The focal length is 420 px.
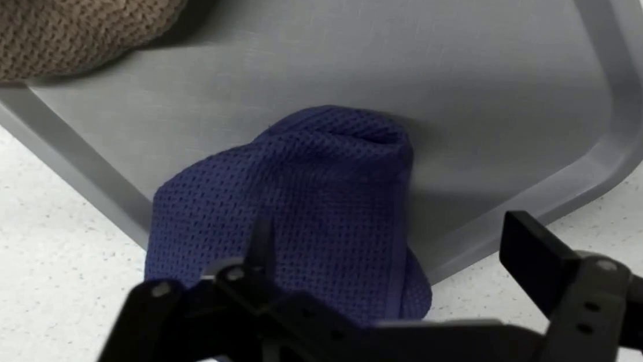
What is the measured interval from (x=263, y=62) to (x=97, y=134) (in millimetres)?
109

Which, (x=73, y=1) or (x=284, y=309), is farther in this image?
(x=73, y=1)

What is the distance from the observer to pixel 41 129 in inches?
9.22

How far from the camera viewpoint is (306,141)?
0.752 feet

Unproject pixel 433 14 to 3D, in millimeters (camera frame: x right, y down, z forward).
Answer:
(59, -88, 225)

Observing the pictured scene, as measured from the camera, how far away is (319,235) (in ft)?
0.751

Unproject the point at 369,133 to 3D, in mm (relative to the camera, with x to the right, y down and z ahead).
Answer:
(26, -26, 231)

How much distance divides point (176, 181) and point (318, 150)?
0.268ft

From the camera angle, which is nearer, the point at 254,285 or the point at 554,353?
the point at 554,353

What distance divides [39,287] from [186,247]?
15.0 cm

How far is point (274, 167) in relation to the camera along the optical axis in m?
0.232

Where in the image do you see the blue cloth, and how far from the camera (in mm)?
(305, 210), 232 mm

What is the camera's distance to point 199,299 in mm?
110

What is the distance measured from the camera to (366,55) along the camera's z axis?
0.234 m

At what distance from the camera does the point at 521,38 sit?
0.233 m

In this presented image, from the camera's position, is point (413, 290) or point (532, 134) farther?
point (532, 134)

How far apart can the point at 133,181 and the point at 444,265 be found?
8.28 inches

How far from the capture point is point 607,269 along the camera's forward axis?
11.2 centimetres
